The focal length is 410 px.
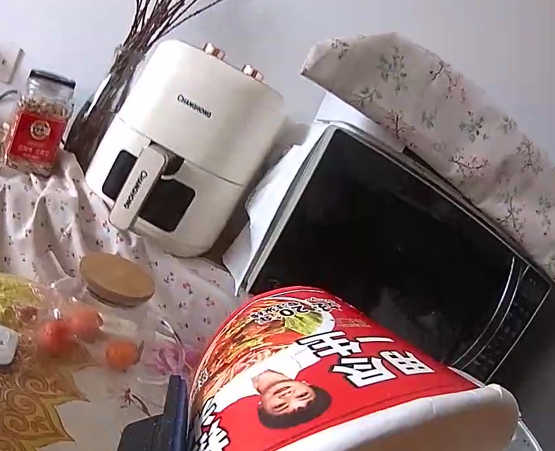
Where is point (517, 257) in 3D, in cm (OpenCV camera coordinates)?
(36.2, 3.2, 53.4)

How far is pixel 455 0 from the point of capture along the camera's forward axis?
2.435ft

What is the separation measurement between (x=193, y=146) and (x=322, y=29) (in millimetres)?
407

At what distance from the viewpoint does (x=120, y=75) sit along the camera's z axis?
0.65m

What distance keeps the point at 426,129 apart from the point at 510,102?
531 millimetres

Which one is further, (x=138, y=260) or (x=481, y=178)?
(x=138, y=260)

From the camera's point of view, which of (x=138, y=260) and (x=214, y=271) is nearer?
(x=138, y=260)

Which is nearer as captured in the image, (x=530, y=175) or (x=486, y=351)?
(x=530, y=175)

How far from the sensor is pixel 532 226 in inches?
19.82

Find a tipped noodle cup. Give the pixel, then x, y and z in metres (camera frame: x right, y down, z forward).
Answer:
[316,401], at (0.009, 0.037, 0.080)

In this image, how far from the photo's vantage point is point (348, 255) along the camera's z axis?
52.2cm

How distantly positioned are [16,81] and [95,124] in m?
0.28

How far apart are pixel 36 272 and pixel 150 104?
28.9 centimetres

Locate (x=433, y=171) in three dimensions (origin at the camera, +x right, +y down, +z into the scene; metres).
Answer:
(0.203, -0.074, 0.501)

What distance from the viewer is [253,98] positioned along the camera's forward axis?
54.9 cm

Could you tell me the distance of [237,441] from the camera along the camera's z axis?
0.252 feet

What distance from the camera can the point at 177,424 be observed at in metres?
0.09

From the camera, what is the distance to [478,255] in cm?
53.2
